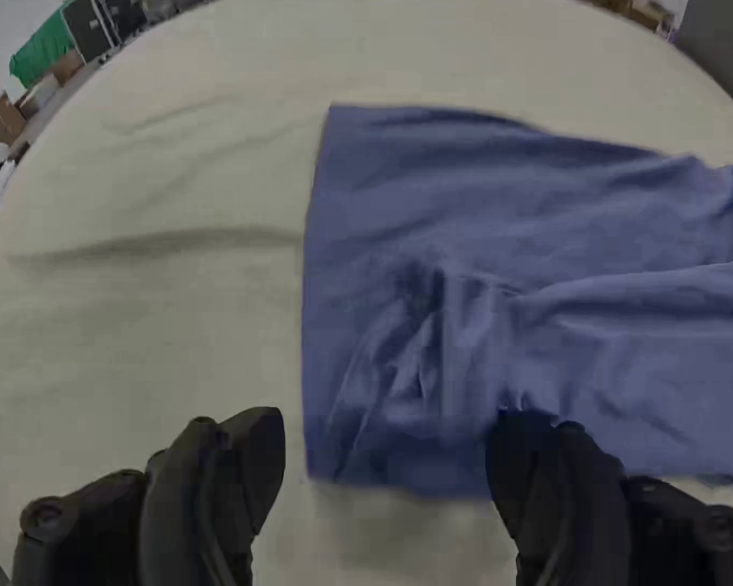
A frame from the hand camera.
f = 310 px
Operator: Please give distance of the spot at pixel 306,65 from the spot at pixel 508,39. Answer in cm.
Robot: ~24 centimetres.
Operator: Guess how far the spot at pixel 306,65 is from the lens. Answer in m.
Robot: ~0.25 metres.
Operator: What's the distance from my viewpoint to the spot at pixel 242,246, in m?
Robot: ~0.16 metres.
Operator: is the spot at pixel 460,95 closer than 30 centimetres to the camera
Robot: Yep.
